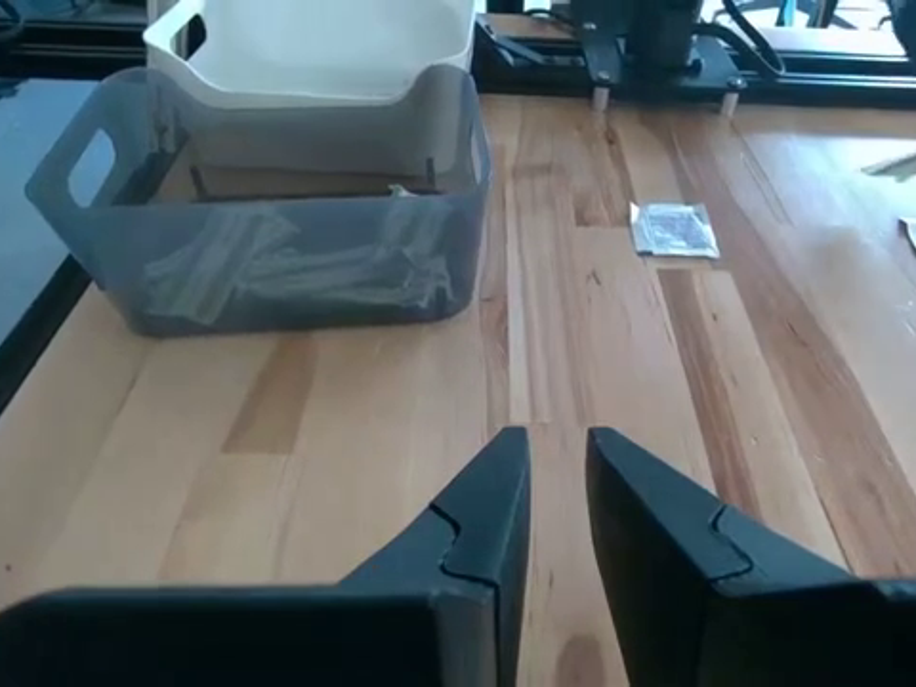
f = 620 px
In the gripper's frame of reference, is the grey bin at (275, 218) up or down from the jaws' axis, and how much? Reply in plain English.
Should be 0.013 metres up.
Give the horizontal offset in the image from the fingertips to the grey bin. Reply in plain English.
Best guess: 0.111 metres to the left.
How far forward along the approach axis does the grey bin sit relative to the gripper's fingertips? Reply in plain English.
0.176 metres.
